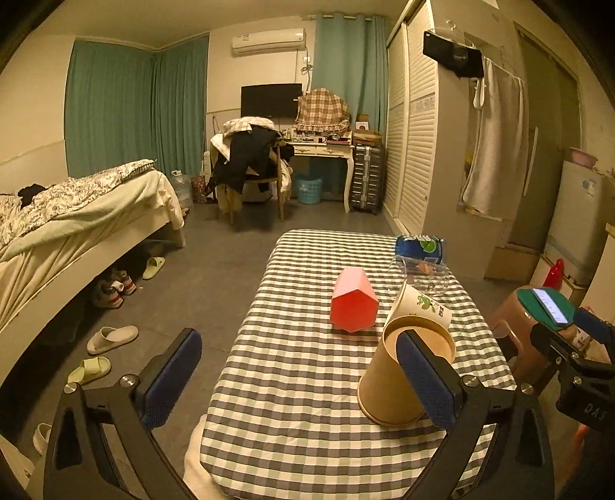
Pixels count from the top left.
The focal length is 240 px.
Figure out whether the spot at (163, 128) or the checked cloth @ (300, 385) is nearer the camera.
checked cloth @ (300, 385)

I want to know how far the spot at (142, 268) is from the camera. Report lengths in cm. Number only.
137.7

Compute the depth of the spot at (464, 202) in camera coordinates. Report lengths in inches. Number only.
43.5

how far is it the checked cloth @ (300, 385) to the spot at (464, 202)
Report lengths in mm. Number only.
1398

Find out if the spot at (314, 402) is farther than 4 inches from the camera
Yes

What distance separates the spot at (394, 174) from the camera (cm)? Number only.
202.2

